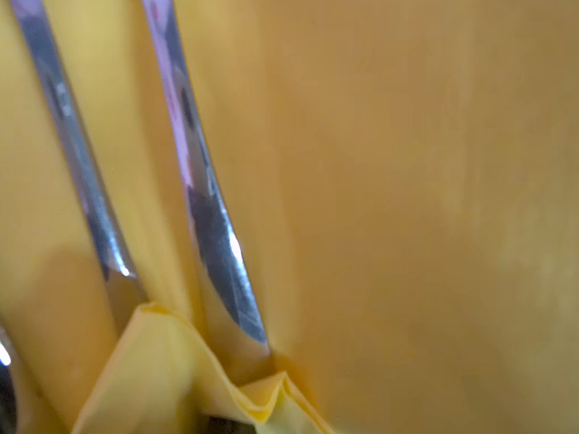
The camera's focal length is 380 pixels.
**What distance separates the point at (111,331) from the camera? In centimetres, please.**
around 7.4 cm

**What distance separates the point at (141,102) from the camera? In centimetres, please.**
around 6.8 cm

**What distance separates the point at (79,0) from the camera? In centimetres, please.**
around 5.9 cm

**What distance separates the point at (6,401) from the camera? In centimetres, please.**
around 6.2 cm

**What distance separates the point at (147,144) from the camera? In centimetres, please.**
around 7.1 cm

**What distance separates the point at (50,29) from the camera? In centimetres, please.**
around 5.6 cm

